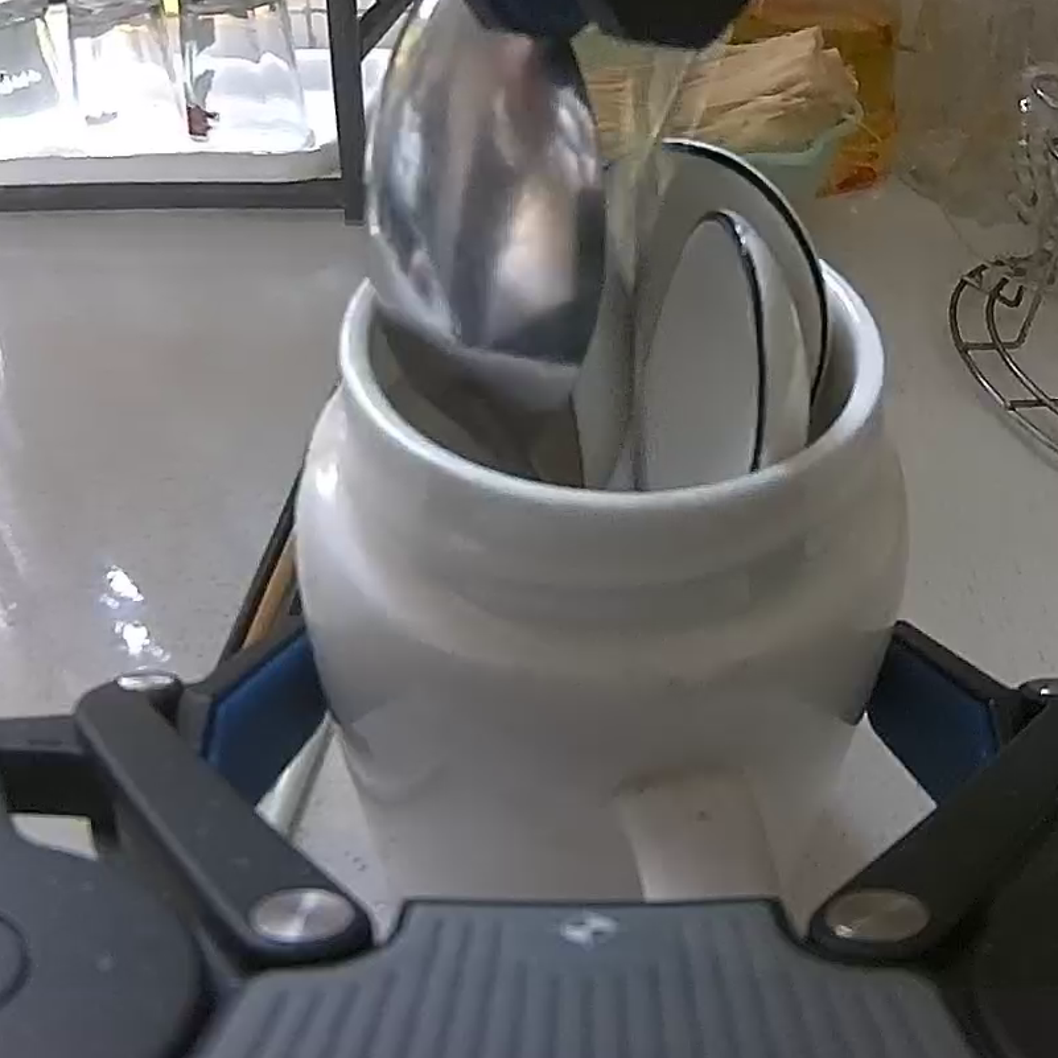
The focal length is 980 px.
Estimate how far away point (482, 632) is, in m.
0.09
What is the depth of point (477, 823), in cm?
10.1
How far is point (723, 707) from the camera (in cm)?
9.2
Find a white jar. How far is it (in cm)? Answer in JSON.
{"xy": [536, 658], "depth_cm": 8.9}
